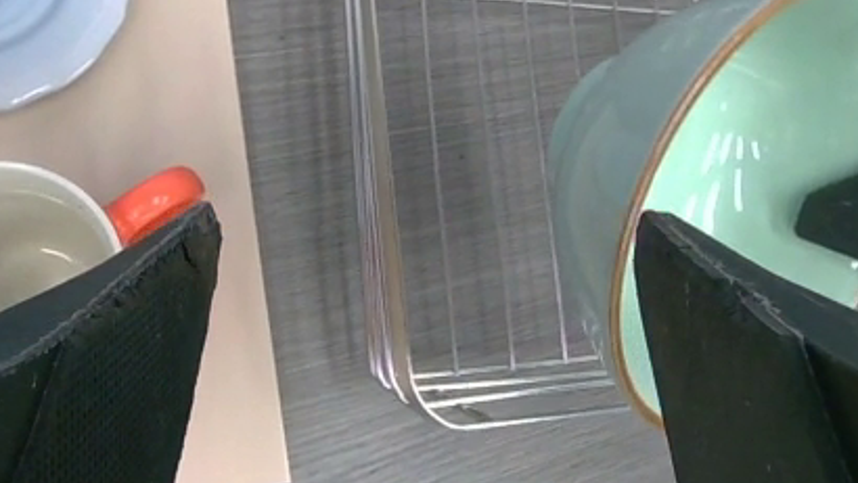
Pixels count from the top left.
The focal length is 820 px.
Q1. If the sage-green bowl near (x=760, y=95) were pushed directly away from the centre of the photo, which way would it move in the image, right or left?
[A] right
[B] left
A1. [A]

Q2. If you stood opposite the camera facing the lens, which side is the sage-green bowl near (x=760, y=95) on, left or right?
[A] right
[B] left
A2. [B]

